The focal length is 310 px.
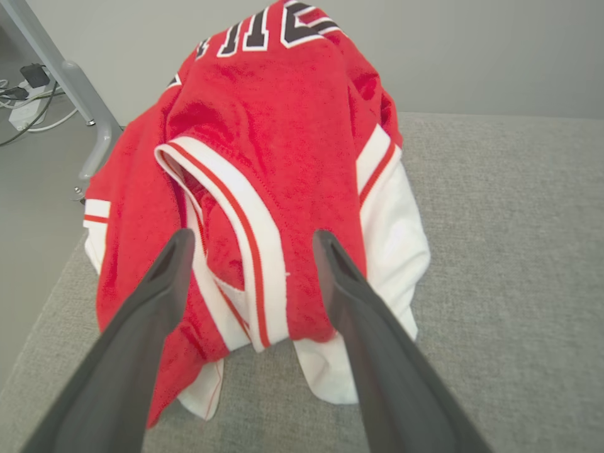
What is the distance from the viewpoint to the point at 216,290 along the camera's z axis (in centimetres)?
14.6

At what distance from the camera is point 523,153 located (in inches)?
8.77

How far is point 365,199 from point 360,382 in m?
0.10

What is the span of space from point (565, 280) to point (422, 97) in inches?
15.56

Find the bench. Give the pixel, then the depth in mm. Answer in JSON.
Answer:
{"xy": [540, 251], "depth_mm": 176}

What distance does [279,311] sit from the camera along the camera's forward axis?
0.432 ft

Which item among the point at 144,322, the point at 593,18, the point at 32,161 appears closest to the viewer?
the point at 144,322

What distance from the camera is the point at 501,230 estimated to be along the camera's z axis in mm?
186

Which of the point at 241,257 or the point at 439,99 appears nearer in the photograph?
the point at 241,257

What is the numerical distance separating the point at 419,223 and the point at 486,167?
9.4cm

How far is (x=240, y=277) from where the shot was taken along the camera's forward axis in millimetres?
141

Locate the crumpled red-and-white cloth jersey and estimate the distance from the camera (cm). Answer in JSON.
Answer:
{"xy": [270, 145], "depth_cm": 16.2}

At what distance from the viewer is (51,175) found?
29.87 inches

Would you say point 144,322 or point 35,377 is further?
point 35,377

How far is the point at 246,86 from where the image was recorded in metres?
0.17

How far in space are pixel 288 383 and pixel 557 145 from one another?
0.777 ft

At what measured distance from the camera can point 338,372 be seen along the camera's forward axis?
13.8cm

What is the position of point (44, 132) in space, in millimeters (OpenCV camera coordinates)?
(-803, -296, 851)

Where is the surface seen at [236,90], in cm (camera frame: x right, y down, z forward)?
(-3.8, -7.9, 17.3)
